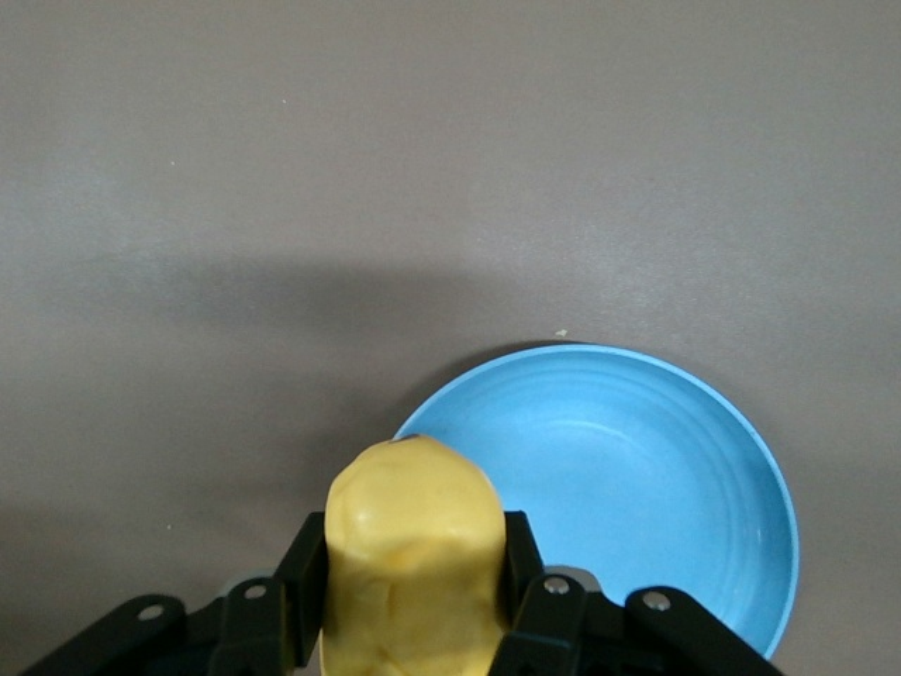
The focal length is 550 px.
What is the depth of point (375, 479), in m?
0.131
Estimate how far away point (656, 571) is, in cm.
25.7
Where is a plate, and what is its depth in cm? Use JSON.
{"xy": [646, 479], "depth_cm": 25.5}
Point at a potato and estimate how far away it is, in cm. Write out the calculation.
Position in the image: (411, 556)
Edges: (328, 556), (504, 556)
Apparent size = 504 − 328 = 176 px
Physical size ≈ 4.2 cm
Depth = focal length × physical size ÷ apparent size = 550 × 4.2 ÷ 176 = 13.1 cm
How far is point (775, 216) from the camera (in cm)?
24.6
